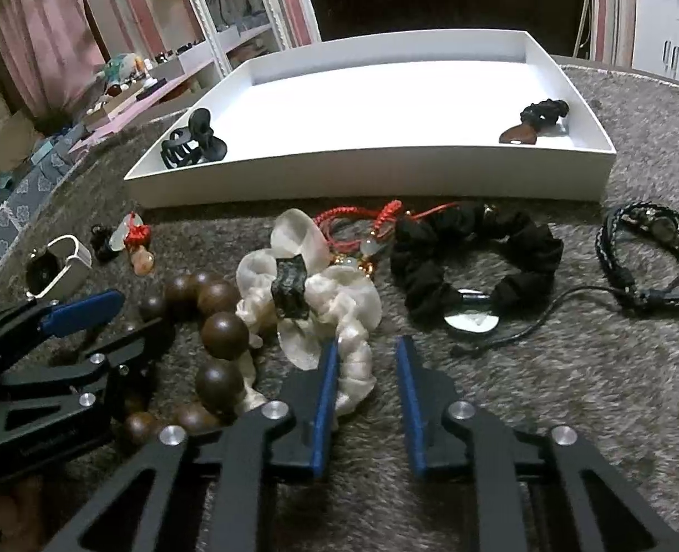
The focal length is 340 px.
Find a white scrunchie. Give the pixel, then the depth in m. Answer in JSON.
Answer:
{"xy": [332, 302], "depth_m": 0.124}

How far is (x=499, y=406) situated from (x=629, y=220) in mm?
124

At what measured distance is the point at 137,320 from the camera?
174 mm

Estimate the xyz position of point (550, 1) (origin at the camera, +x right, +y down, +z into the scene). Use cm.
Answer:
(97.6, -129.7, 98.4)

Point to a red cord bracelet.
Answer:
[360,219]

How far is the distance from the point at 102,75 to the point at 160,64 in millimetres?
809

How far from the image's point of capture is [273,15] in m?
1.174

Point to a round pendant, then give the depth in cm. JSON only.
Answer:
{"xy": [471, 316], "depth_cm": 12.5}

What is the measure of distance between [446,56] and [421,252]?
27.9 centimetres

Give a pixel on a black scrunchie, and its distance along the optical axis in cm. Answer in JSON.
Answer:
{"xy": [476, 252], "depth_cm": 14.5}

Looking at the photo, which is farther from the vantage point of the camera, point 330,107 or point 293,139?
point 330,107

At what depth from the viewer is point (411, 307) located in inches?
5.25

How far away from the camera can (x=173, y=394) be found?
5.49 inches

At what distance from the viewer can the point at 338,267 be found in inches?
5.41

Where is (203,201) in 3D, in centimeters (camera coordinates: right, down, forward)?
(-9.5, -5.0, 22.1)

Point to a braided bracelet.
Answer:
[659,252]

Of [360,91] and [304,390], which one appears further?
[360,91]

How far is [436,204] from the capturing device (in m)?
0.168

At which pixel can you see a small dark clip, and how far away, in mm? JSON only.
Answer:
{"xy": [537, 119], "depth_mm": 182}

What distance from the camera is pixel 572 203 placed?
147mm

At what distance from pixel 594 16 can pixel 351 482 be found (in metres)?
1.930

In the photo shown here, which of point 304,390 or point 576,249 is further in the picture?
point 576,249

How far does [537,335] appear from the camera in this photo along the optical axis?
115mm
